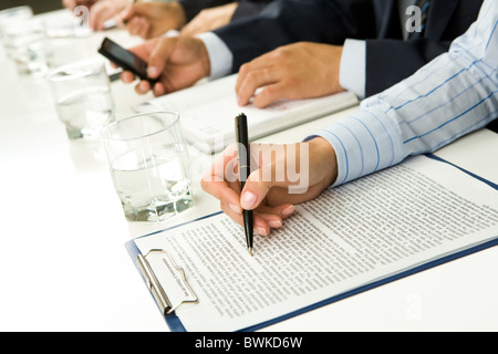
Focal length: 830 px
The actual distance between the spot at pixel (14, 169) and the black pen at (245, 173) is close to 352 millimetres.
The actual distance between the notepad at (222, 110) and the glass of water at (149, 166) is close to 221 millimetres.
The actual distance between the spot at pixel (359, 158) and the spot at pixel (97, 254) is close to 266 millimetres.
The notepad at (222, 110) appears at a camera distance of 999 millimetres.
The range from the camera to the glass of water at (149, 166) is 799 millimetres.
